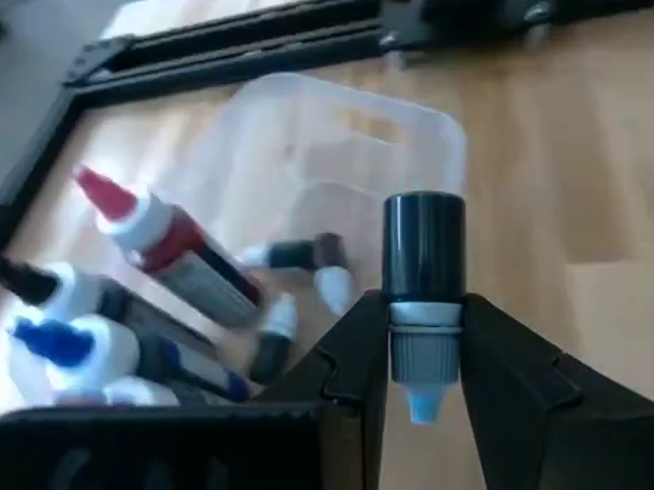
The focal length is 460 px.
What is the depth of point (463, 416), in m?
0.215
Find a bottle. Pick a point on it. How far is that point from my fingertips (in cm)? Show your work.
Where the fingertips would meet: pixel (432, 317), depth ≈ 11.0 cm
Bottle: pixel (169, 249), depth ≈ 20.3 cm
Ahead = object depth - fingertip depth = 20.3 - 11.0 = 9.3 cm
Right of the fingertips ≈ -10.7 cm
Down from the fingertips ≈ -1.4 cm
Total distance = √(ahead² + right² + down²) = √(9.3² + (-10.7)² + (-1.4)²) = 14.2 cm
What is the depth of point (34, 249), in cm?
35.7
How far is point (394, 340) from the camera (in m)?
0.101
